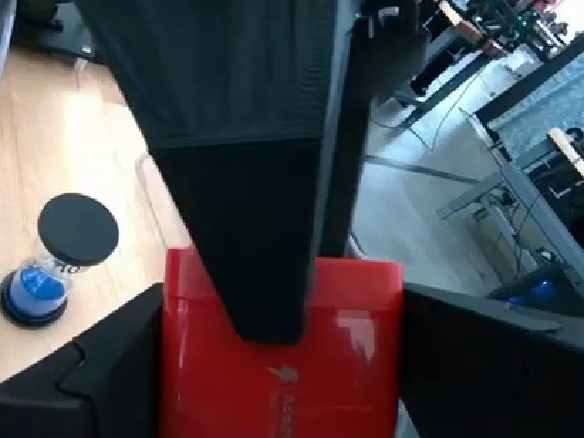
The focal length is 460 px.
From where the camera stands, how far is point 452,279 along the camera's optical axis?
289.0cm

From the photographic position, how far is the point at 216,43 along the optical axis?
6.8 centimetres

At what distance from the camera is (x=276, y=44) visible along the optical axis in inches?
2.64

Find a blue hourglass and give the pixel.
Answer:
(58, 276)

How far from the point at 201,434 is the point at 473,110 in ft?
17.839

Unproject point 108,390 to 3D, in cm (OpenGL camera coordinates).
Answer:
(-2.5, -2.4, -6.1)

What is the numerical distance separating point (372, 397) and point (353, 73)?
0.085 metres

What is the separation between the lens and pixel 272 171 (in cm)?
7.2

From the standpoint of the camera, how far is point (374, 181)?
2970 mm

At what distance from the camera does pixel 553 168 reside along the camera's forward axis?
9.621 ft

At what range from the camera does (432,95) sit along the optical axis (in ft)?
12.435

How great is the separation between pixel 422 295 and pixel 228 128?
0.047 metres

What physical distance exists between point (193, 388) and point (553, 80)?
5.441 metres

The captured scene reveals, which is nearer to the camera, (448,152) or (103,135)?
(103,135)

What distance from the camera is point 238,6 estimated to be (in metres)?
0.066

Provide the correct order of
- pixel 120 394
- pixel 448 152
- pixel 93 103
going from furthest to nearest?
1. pixel 448 152
2. pixel 93 103
3. pixel 120 394

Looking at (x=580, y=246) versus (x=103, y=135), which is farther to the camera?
(x=580, y=246)

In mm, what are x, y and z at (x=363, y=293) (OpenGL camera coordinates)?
(13, -14, -89)
